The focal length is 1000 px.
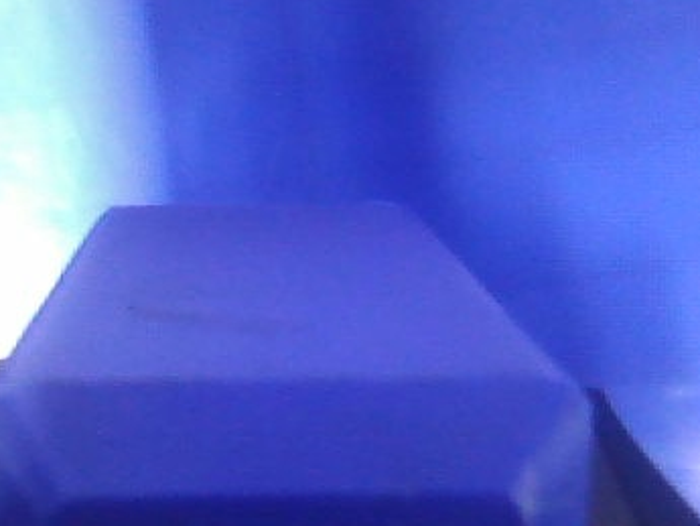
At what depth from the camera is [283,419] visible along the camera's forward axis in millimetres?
74

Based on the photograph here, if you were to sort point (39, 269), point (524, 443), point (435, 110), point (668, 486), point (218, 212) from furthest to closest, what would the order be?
point (435, 110), point (39, 269), point (218, 212), point (668, 486), point (524, 443)

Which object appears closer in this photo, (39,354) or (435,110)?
(39,354)

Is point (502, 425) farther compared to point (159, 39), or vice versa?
point (159, 39)

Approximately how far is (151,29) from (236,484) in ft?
0.622

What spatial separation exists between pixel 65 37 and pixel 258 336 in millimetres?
171

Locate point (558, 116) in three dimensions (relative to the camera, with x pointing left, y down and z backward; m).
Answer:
(-0.051, -0.036, -0.253)

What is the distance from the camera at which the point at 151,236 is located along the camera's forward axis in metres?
0.112

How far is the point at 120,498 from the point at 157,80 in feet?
0.603

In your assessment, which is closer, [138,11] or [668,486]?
[668,486]

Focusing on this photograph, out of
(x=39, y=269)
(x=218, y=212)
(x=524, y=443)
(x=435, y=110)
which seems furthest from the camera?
(x=435, y=110)

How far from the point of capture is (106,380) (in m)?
0.076

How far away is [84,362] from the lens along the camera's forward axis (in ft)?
0.258

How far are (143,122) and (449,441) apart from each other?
0.583 feet

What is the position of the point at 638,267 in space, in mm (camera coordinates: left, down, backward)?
(-69, 1, -250)

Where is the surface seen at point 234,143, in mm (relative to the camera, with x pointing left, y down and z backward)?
(28, -29, -238)

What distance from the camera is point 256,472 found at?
0.225 feet

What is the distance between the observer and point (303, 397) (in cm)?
7.7

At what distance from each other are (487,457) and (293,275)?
0.036 meters

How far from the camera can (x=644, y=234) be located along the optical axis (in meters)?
0.252

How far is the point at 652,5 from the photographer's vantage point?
0.261m

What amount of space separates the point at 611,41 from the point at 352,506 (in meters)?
0.214

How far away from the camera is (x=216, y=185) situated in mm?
235
